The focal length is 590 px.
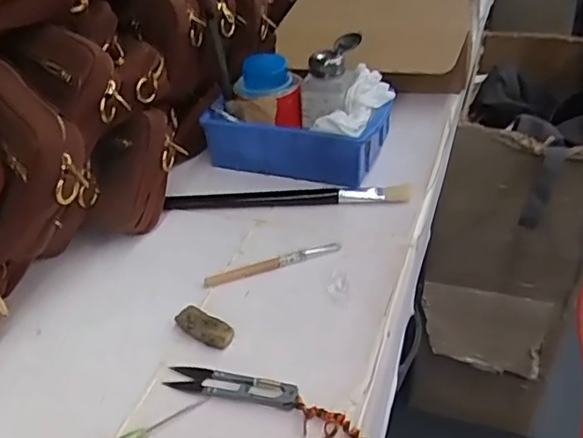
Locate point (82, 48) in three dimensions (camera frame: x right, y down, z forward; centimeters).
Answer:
(-18.0, -14.7, 50.6)

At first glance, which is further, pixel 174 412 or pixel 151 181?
pixel 151 181

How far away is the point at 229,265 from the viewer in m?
0.564

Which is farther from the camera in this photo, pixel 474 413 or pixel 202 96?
pixel 474 413

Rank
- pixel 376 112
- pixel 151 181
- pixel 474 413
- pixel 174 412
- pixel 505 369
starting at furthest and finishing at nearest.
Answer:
pixel 474 413 > pixel 505 369 > pixel 376 112 > pixel 151 181 > pixel 174 412

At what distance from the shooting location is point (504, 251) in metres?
0.989

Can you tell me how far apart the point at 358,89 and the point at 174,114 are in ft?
0.695

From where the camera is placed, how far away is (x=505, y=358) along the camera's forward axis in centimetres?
106.1

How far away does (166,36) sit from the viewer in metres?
0.644

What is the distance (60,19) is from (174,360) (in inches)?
12.60

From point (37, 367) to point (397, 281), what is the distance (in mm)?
305

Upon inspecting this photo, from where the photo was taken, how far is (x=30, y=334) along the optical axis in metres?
0.501

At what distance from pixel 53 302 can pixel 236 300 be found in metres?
0.173

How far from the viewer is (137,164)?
0.576 metres

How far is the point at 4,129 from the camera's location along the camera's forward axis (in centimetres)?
45.4

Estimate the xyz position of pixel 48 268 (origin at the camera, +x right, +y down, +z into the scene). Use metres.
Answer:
(-0.237, 0.048, 0.576)

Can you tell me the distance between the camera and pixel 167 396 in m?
0.434

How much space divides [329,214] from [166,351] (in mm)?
220

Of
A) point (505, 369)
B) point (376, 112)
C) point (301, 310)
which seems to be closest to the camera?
point (301, 310)

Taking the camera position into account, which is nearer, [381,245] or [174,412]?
[174,412]

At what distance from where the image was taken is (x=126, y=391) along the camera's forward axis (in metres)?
0.445

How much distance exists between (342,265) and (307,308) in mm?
58

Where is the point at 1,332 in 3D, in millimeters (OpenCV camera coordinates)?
(-250, 98, 510)
